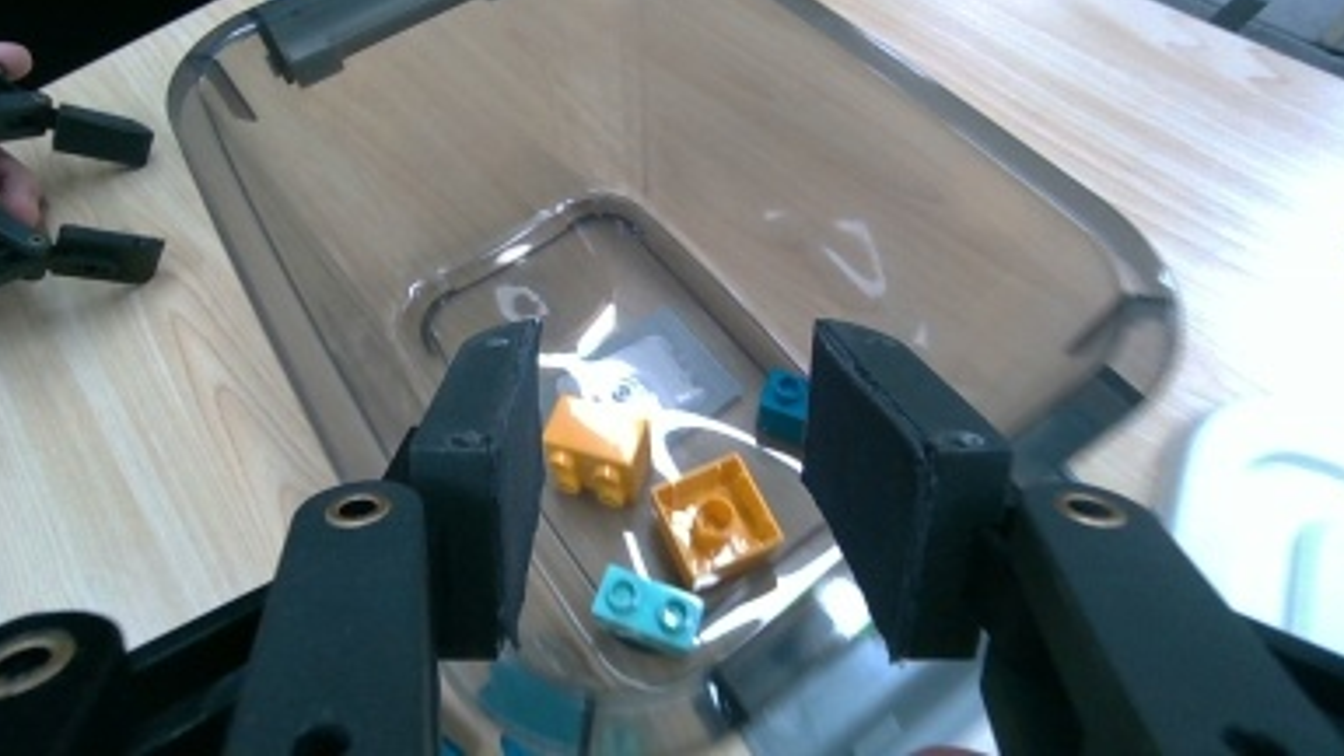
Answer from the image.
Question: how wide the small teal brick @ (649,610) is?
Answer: About 1.9 centimeters across.

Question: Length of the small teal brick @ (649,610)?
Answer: It's 3.1 centimeters long.

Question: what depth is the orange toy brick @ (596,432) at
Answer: About 24.7 centimeters from the camera.

